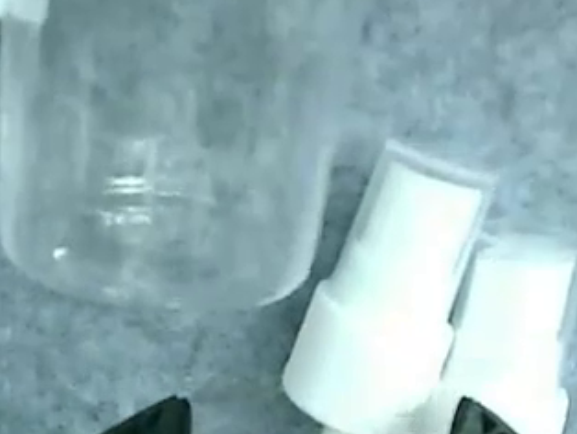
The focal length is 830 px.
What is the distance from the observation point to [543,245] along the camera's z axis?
130 mm

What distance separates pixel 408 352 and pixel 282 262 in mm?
26

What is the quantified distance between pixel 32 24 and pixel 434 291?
0.231 feet

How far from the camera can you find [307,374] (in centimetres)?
12.8

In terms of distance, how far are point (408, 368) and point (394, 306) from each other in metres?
0.01

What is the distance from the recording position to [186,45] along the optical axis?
12.3cm

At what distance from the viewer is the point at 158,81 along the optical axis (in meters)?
0.12

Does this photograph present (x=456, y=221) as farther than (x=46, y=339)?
No

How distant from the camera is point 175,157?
0.13m

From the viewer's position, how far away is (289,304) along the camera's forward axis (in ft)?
0.45

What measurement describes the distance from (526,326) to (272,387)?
0.04m

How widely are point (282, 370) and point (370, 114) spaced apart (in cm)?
4.6

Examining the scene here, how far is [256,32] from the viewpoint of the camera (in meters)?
0.12

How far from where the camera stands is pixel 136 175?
130mm

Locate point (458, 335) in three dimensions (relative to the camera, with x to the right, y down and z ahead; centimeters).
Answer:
(2.6, 1.8, 12.8)

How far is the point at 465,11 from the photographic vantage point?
123 mm

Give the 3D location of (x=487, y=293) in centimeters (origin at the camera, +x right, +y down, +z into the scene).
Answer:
(3.0, 1.2, 12.6)

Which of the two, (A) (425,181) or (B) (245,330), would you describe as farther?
(B) (245,330)

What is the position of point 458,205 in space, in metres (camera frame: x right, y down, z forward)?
(0.024, -0.002, 0.117)
